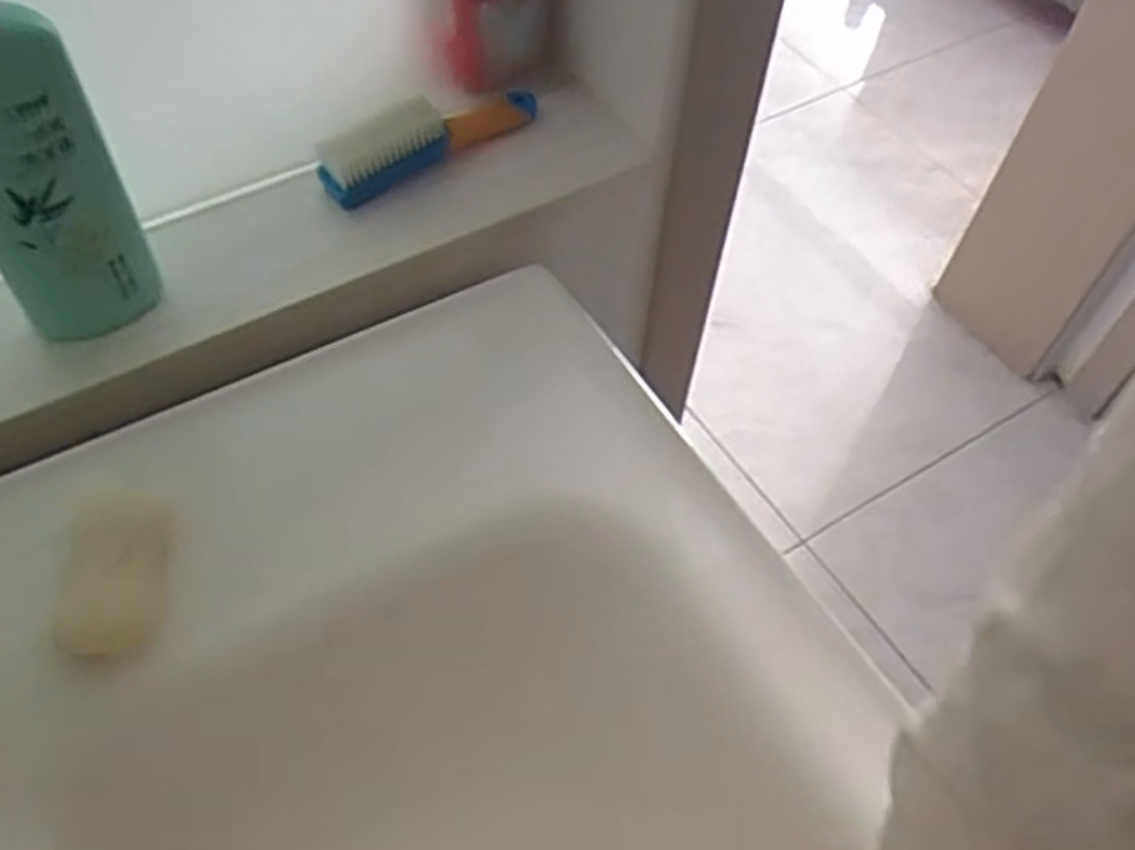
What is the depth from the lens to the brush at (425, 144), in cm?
61.7
